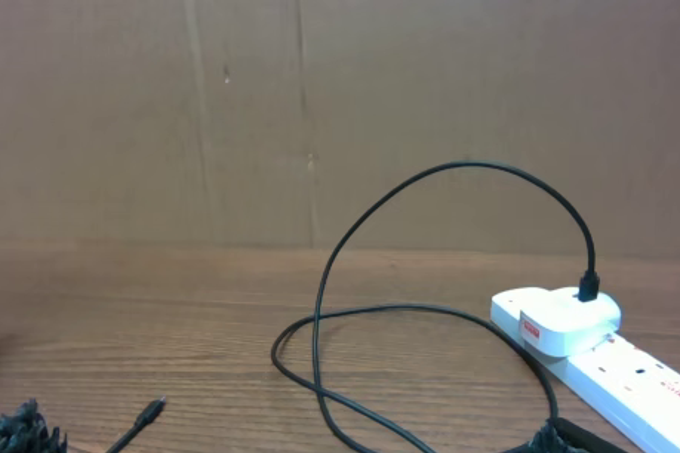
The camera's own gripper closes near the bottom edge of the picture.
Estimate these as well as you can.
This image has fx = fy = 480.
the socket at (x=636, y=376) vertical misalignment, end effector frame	down by 0.14 meters
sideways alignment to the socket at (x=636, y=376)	right by 0.23 meters
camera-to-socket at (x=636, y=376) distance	0.34 meters
